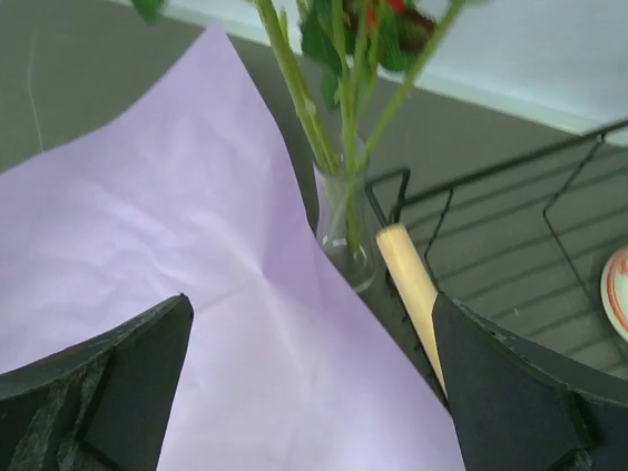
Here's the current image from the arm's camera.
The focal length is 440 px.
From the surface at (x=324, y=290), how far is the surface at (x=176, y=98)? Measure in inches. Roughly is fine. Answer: My estimate is 12 in.
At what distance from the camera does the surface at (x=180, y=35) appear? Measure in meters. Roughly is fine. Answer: 0.59 m.
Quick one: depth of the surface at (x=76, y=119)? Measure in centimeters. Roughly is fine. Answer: Roughly 55 cm.
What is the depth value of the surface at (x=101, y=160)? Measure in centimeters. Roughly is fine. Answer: 52 cm, roughly.
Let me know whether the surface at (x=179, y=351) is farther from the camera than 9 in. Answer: No
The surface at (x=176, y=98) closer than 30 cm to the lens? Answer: No
